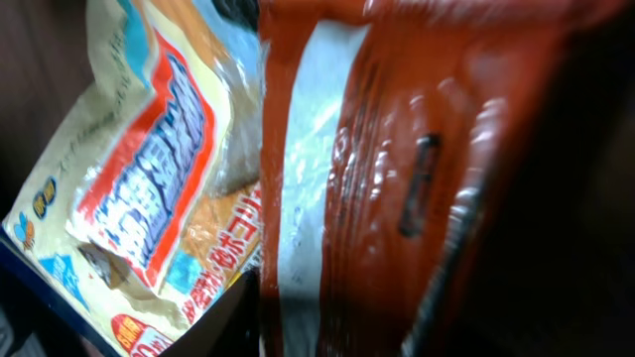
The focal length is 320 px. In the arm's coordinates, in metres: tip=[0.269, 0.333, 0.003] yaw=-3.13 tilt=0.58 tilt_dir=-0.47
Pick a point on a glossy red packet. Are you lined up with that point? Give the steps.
Glossy red packet: pixel (398, 178)
Where the gripper would land: (313, 295)
Offset right in the image ≈ 0.025 m
Offset up in the image ≈ 0.038 m
Image right, in the arm's axes = (cos(yaw), sin(yaw)) = (cos(-3.13), sin(-3.13)) = (-1.000, -0.012)
Image up, in the arm's axes = (-sin(yaw), cos(yaw)) = (0.012, -1.000)
Move = offset right × image right + offset up × image up = 0.025 × (-1.000, -0.012) + 0.038 × (0.012, -1.000) = (-0.025, -0.038) m
Goal = tip + move = (0.269, 0.333) + (-0.025, -0.038) = (0.244, 0.295) m
Distance to move = √((-0.025)² + (-0.038)²) = 0.045 m
Lined up (within 0.02 m)? 0.045 ≥ 0.02, so no
